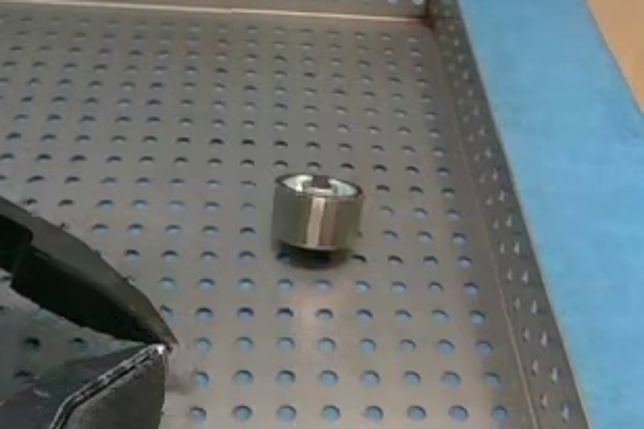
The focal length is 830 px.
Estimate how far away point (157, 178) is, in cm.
35.6
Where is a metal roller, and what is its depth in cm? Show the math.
Pixel: (315, 209)
Opposite edges: (274, 212), (359, 212)
Size in the image = 359 − 274 = 85 px
True size ≈ 3.4 cm
Distance = focal length × true size / size in the image = 830 × 3.4 / 85 = 33.2 cm
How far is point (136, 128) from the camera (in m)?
0.380
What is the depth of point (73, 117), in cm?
38.0
